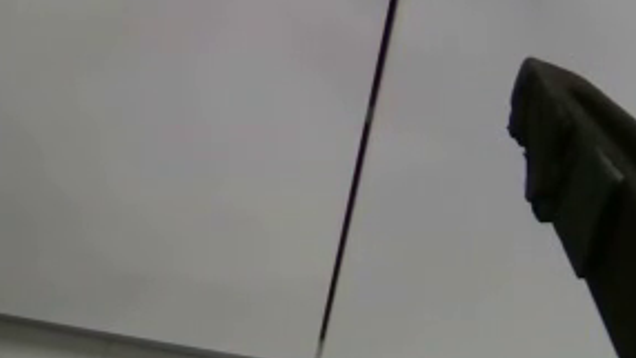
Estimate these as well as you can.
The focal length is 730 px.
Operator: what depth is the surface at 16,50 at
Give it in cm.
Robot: 43.2 centimeters.
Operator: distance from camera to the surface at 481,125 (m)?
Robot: 0.457 meters.
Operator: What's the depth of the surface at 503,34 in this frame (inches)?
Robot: 15.9 inches.
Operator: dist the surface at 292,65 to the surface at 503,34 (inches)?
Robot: 4.6 inches.
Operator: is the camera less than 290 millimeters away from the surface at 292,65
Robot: No.
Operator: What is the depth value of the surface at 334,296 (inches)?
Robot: 24.4 inches.
